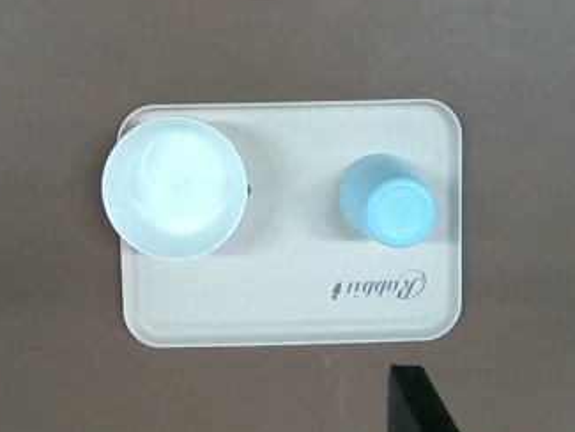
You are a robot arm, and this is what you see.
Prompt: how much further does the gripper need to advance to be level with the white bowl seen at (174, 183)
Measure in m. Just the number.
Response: 0.43

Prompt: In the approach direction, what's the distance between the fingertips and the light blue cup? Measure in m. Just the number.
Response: 0.36

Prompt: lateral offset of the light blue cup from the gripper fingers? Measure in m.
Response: right by 0.13

